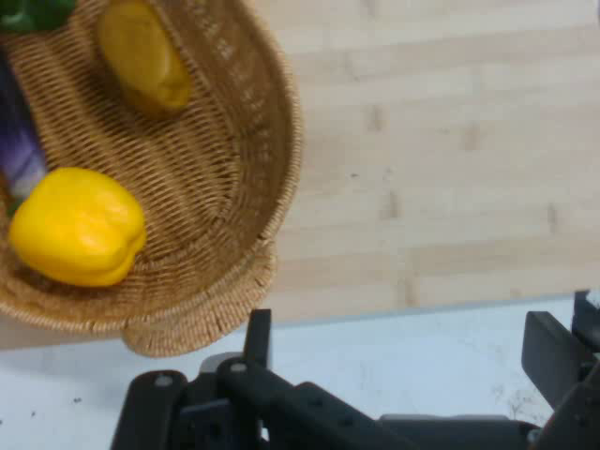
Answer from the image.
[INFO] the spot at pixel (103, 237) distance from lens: 36.1 cm
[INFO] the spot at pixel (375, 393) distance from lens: 42.2 cm
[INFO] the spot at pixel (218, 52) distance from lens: 41.2 cm
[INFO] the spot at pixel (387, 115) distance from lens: 44.1 cm
